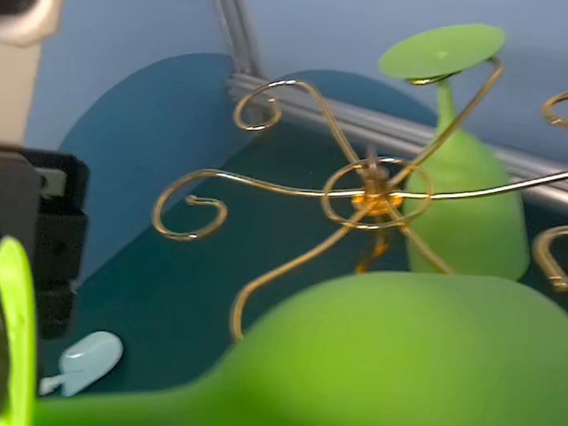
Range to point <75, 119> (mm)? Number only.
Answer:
763
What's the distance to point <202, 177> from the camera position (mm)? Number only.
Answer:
912
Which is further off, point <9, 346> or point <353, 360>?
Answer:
point <353, 360>
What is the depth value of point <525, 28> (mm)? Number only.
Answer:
605
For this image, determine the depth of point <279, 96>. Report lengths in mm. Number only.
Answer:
891
